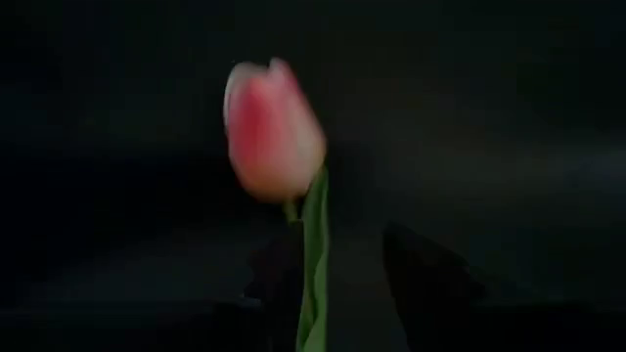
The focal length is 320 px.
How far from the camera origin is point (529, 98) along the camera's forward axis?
0.178 m

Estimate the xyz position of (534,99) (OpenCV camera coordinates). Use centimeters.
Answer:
(12.6, -4.6, 17.9)

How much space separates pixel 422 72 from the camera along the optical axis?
0.160m

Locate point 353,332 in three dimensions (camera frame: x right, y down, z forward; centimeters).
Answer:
(2.1, 8.5, 17.4)

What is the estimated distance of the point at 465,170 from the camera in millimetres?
176

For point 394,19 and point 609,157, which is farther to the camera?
point 609,157

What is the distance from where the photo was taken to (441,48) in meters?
0.161

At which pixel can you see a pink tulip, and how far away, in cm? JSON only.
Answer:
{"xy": [272, 132], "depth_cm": 11.8}

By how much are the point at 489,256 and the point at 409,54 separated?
0.133 meters

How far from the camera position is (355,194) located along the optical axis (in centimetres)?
16.2

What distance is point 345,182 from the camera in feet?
0.523

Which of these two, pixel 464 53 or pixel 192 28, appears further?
pixel 464 53

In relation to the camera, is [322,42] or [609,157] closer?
[322,42]

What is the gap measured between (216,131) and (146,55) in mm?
41

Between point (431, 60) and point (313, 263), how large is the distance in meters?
0.118

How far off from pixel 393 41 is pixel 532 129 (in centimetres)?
10.0

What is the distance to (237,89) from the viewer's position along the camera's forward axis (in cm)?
12.3

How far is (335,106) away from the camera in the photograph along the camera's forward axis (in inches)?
5.98
